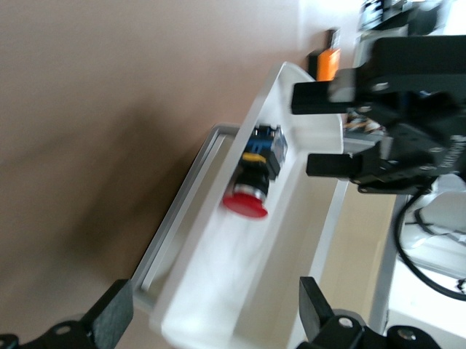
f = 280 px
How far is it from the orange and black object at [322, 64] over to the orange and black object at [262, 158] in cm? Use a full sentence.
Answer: The 3D distance between the orange and black object at [322, 64] and the orange and black object at [262, 158] comes to 60.2 cm.
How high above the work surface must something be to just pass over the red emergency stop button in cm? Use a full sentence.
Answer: The top of the red emergency stop button is 17.4 cm above the work surface.
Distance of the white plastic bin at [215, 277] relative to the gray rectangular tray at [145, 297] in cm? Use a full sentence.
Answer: distance from the gray rectangular tray at [145, 297] to the white plastic bin at [215, 277] is roughly 14.4 cm
